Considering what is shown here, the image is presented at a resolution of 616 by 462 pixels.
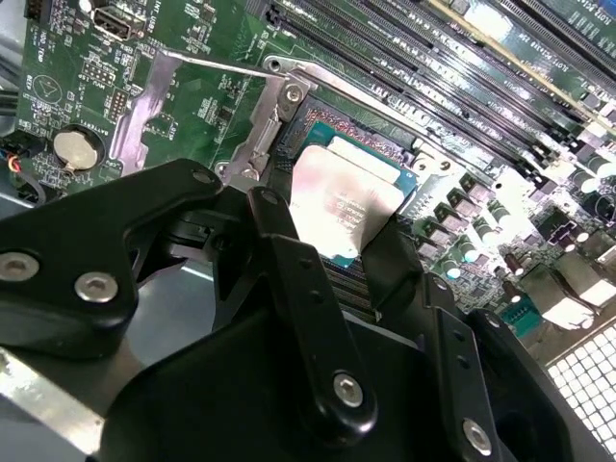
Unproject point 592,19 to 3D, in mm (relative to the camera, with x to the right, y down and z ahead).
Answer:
(114, -84, 151)

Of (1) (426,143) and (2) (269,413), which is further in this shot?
(1) (426,143)

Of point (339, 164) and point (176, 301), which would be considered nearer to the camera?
point (339, 164)

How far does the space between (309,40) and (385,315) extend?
0.112 m

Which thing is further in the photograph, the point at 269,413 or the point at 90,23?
the point at 90,23

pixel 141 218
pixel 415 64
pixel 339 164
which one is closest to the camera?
pixel 141 218

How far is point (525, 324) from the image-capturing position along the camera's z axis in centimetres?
23.7

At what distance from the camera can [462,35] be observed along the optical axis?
0.152 m

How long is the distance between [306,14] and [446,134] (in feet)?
0.268

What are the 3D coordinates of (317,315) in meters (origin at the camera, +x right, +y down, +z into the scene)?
(0.002, 0.016, 0.073)

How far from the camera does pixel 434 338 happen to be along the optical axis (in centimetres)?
8.9

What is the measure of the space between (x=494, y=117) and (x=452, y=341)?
12.4 centimetres

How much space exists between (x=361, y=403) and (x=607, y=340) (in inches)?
8.05

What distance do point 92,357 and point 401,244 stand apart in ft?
0.336

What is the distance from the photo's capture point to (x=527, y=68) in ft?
0.527

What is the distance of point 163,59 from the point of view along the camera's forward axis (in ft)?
0.372

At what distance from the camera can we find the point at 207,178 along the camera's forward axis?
0.105 m

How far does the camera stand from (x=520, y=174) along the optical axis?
181 millimetres

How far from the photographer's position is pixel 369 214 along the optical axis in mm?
149

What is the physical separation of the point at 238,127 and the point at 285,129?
0.023 meters

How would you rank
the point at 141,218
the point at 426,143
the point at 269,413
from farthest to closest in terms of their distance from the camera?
the point at 426,143
the point at 141,218
the point at 269,413

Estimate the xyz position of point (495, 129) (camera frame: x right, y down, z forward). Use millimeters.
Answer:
(87, -46, 175)

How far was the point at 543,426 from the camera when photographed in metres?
0.084
